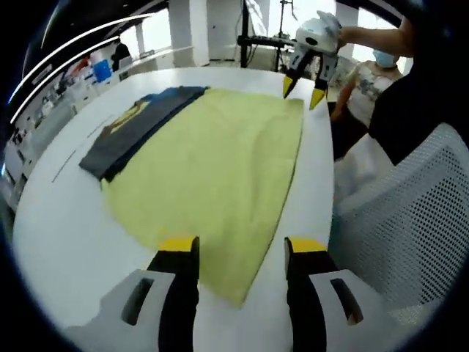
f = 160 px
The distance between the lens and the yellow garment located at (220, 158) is 201 mm.
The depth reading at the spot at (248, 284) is 108 mm.
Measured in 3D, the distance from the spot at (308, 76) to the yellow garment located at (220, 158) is 2216 mm.
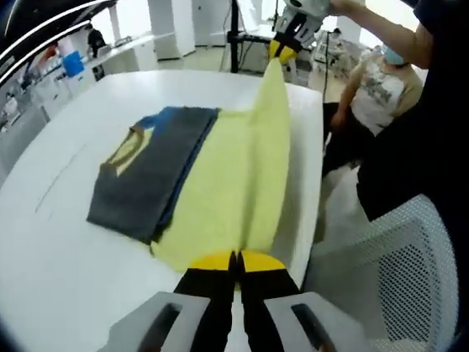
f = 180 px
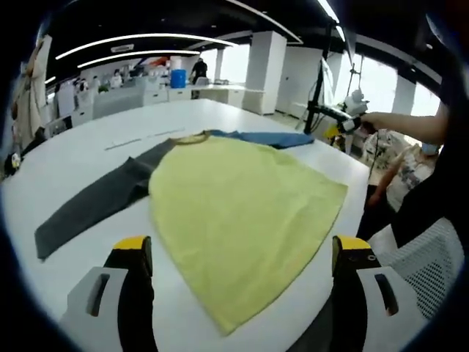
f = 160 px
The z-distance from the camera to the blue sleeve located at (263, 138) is 511 mm.
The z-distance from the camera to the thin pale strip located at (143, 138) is 419 mm.
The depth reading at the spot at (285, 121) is 4022 mm.
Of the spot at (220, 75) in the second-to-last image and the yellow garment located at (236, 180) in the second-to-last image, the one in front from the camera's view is the yellow garment located at (236, 180) in the second-to-last image.
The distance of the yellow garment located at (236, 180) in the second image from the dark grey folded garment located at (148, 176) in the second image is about 154 mm.
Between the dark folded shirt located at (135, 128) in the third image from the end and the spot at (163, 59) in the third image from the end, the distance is 3110 mm.
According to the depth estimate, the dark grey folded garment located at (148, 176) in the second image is 287 mm from the camera.
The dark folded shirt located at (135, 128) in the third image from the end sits 250 mm from the camera.
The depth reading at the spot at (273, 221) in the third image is 224 mm.
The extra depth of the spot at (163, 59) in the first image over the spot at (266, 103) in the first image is 1827 mm.
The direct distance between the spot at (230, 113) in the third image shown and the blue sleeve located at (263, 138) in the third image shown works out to 354 mm.
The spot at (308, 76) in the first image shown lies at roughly 1708 mm from the camera.
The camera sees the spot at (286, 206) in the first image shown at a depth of 159 mm.
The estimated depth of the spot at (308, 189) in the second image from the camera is 278 mm.
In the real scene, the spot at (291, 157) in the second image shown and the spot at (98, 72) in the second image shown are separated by 3885 mm, point to point.
